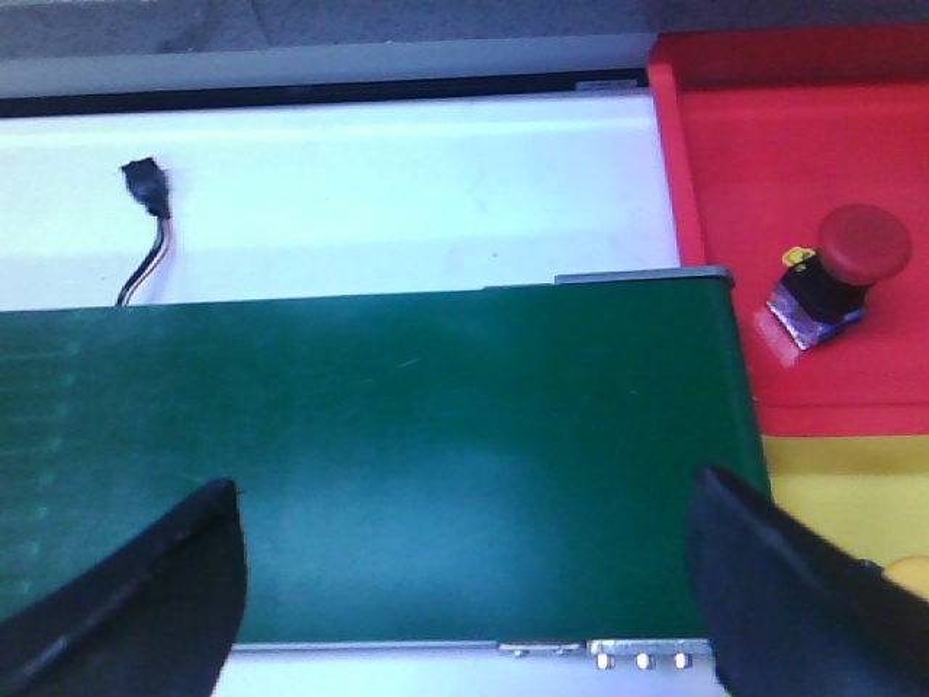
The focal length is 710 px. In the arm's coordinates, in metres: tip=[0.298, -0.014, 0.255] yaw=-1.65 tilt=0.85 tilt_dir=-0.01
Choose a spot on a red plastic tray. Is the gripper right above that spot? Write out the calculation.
Red plastic tray: pixel (788, 124)
Going straight down, the gripper lands at: (515, 633)
Offset right in the image ≈ 0.171 m
Offset up in the image ≈ 0.278 m
Image right, in the arm's axes = (cos(yaw), sin(yaw)) = (cos(-1.65), sin(-1.65)) = (-0.079, -0.997)
Image up, in the arm's axes = (-sin(yaw), cos(yaw)) = (0.997, -0.079)
Move = offset right × image right + offset up × image up = 0.171 × (-0.079, -0.997) + 0.278 × (0.997, -0.079) = (0.264, -0.192) m
Goal = tip + move = (0.298, -0.014) + (0.264, -0.192) = (0.562, -0.206) m
Length of the move = √(0.264² + (-0.192)²) = 0.326 m
Lined up (within 0.02 m)? 0.326 ≥ 0.02, so no
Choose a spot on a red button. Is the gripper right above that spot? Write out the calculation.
Red button: pixel (865, 246)
Going straight down, the gripper lands at: (515, 633)
Offset right in the image ≈ 0.157 m
Offset up in the image ≈ 0.150 m
Image right, in the arm's axes = (cos(yaw), sin(yaw)) = (cos(-1.65), sin(-1.65)) = (-0.079, -0.997)
Image up, in the arm's axes = (-sin(yaw), cos(yaw)) = (0.997, -0.079)
Move = offset right × image right + offset up × image up = 0.157 × (-0.079, -0.997) + 0.150 × (0.997, -0.079) = (0.137, -0.168) m
Goal = tip + move = (0.298, -0.014) + (0.137, -0.168) = (0.435, -0.182) m
Length of the move = √(0.137² + (-0.168)²) = 0.217 m
Lined up (within 0.02 m)? 0.217 ≥ 0.02, so no
